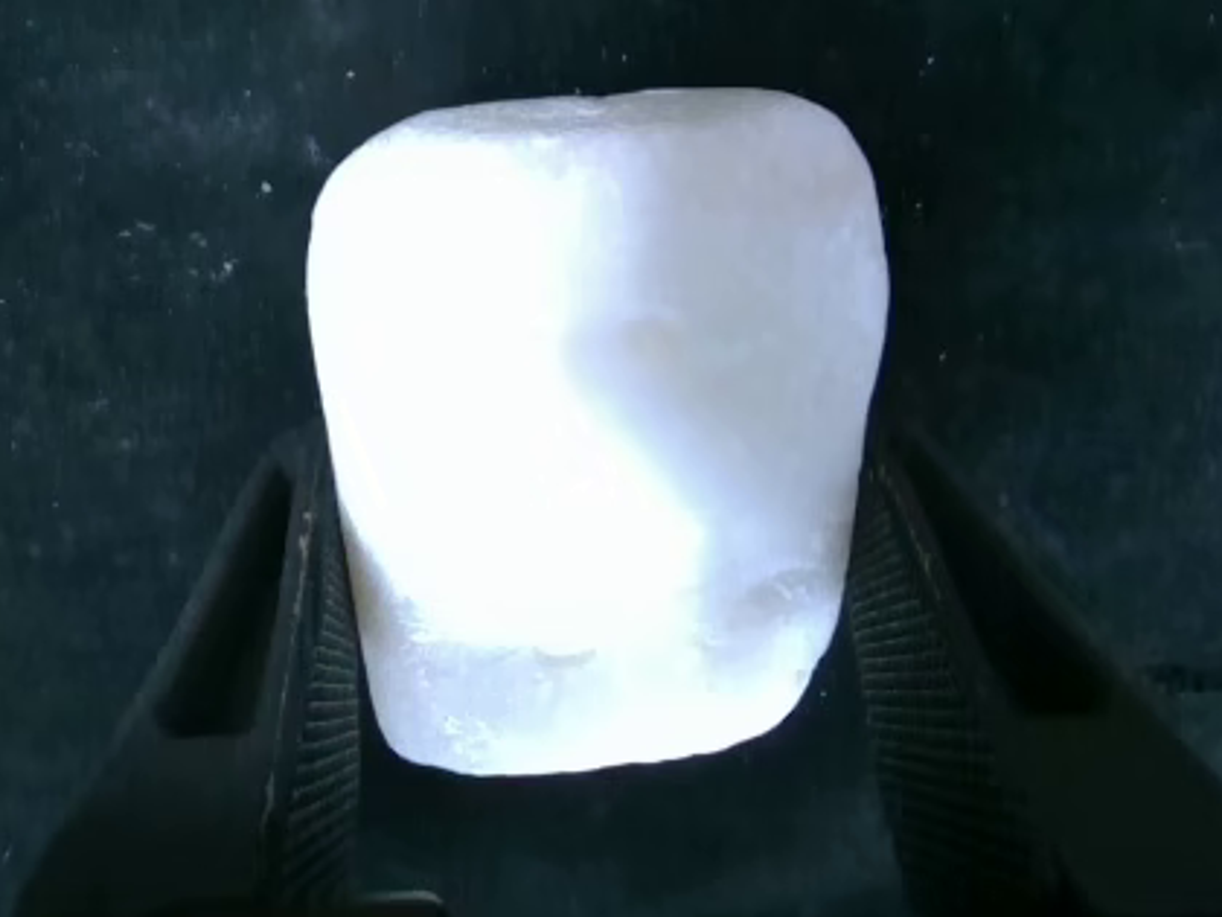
At what distance from the camera does the white rounded block at column 597, row 263 appear? Don't use digits.
Nine centimetres
Grasp planning: width of the white rounded block at column 597, row 263? Don't use digits.
Six centimetres
